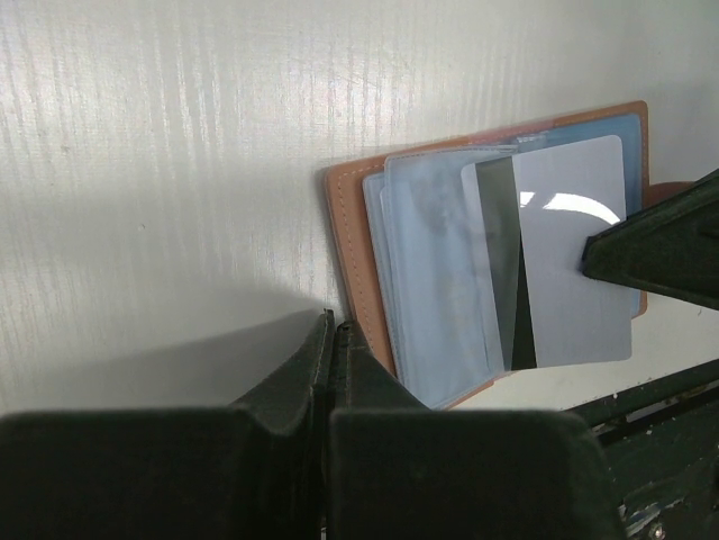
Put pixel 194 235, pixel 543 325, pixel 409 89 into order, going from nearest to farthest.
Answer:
pixel 194 235 < pixel 409 89 < pixel 543 325

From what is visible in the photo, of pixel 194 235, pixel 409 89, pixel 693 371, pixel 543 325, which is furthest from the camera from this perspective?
pixel 693 371

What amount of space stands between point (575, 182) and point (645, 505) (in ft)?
0.778

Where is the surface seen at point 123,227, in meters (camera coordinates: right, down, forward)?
(-0.064, -0.013, 0.117)

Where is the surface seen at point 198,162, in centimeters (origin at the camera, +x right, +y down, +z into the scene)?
(-4.6, -3.1, 12.2)

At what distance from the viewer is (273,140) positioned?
0.130 metres

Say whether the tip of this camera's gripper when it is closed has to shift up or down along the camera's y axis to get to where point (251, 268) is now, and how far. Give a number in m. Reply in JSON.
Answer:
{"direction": "up", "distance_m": 0.021}

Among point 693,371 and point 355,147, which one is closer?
point 355,147

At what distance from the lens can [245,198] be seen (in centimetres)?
13.0

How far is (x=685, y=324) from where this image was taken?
253 mm

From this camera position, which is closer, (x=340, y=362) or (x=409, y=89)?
(x=340, y=362)

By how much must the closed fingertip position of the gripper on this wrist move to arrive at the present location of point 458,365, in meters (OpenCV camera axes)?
(0.042, 0.015, 0.015)

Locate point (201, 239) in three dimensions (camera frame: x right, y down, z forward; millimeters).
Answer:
(-46, -10, 126)

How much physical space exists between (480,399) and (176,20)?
0.172 metres

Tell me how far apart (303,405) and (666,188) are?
205 mm

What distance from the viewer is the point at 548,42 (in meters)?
0.168

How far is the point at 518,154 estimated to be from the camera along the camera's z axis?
0.156 m

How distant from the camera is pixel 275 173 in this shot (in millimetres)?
132

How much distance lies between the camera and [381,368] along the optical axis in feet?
0.323

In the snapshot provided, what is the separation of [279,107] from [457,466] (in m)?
0.121

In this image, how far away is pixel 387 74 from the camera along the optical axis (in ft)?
0.464

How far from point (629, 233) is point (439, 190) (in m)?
0.067

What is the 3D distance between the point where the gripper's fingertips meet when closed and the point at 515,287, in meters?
0.067

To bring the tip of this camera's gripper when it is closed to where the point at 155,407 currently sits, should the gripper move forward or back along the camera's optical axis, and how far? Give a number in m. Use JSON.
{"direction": "back", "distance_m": 0.019}

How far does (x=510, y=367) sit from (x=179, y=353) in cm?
12.3

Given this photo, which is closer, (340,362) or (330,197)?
(340,362)

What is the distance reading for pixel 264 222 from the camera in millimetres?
133
